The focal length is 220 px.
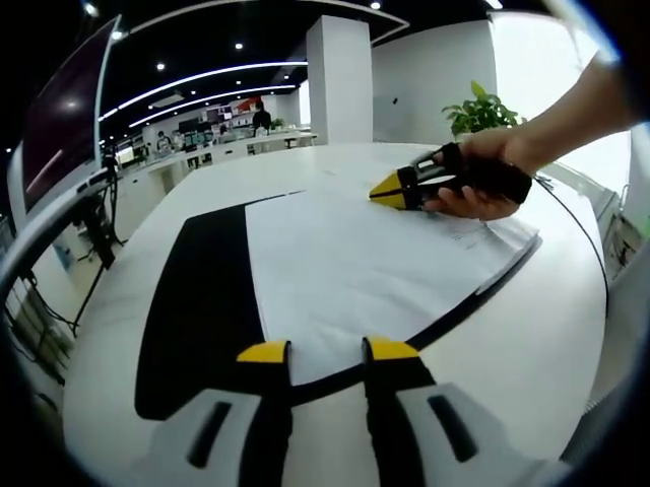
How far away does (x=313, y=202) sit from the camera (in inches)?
12.10

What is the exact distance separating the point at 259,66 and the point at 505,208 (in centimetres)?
542.9

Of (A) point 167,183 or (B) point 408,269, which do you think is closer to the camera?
(B) point 408,269

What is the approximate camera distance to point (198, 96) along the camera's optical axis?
170.65 inches

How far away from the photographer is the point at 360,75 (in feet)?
7.36

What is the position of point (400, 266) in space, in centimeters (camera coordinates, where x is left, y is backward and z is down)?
(-6.2, -17.3, 1.9)

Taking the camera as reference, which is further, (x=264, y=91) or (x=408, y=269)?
(x=264, y=91)

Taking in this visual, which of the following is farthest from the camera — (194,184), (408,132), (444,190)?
(408,132)

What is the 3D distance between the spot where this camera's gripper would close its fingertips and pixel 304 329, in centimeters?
2.4

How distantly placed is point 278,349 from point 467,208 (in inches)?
8.18

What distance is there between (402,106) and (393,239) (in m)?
3.44

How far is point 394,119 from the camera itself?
2.90 meters

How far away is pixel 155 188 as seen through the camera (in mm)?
1759

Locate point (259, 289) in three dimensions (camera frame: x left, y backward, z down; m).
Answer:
(0.055, -0.165, 0.037)

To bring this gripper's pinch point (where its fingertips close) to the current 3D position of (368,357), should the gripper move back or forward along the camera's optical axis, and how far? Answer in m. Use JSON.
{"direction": "back", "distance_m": 0.023}

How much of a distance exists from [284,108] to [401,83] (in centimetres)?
437.4

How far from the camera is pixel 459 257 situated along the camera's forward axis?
0.567 ft

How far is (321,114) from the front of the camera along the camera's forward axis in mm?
2511

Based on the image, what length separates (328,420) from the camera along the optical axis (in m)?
0.08

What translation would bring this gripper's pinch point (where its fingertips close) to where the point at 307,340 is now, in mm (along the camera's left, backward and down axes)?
(16, -9, 2)

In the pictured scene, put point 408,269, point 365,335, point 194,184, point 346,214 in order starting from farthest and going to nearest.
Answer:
point 194,184
point 346,214
point 408,269
point 365,335

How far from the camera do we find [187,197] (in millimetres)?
430

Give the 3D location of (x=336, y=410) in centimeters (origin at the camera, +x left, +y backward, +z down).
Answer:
(-0.5, -8.7, 8.7)

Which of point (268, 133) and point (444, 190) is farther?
point (268, 133)

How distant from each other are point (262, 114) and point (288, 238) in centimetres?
430.7

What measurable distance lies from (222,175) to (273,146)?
409.6cm

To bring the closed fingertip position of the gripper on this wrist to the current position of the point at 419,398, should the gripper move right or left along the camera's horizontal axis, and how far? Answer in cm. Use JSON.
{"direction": "right", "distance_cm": 2.7}
